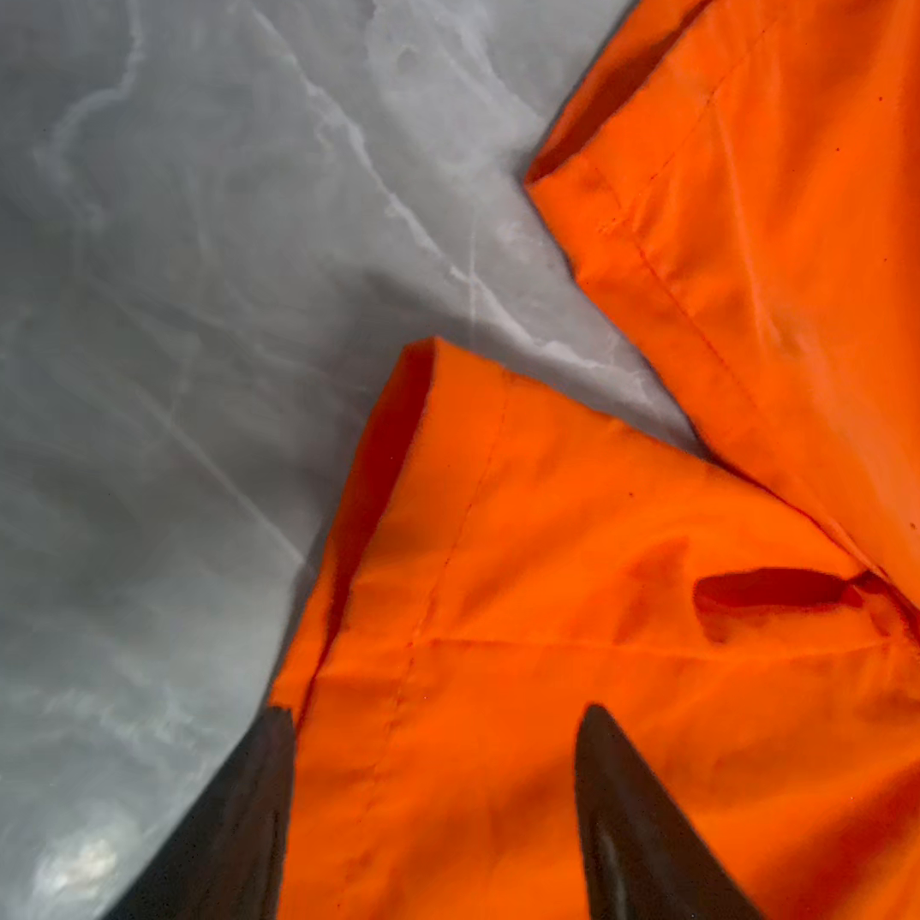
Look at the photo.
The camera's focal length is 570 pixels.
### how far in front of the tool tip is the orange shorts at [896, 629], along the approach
8.0 centimetres

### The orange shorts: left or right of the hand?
right

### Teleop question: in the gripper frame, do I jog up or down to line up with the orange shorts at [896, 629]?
down

